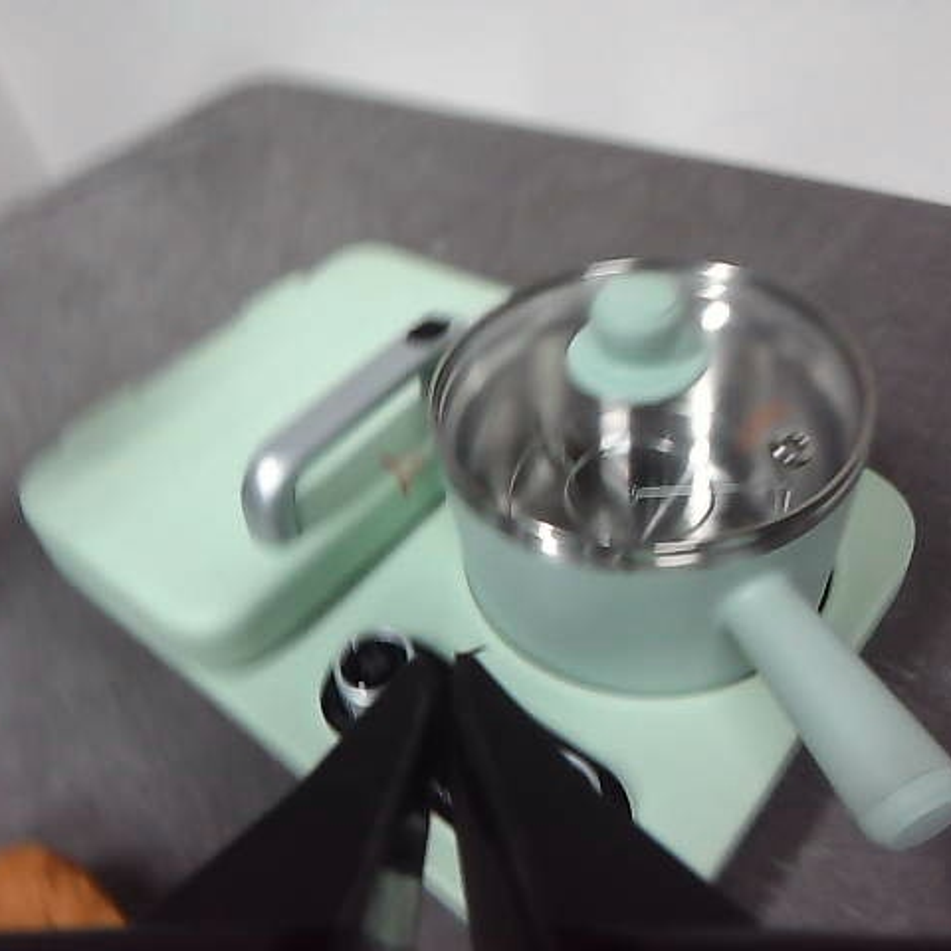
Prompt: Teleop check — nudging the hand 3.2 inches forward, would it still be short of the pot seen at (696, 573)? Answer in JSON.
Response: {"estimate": true}

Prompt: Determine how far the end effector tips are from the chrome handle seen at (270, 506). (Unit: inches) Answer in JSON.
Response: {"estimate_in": 10.0}

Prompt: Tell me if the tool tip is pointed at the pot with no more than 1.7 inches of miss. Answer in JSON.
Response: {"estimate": false}

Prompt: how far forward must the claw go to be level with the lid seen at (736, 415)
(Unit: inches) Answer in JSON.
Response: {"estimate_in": 9.3}

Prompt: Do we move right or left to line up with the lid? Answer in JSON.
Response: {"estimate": "right"}

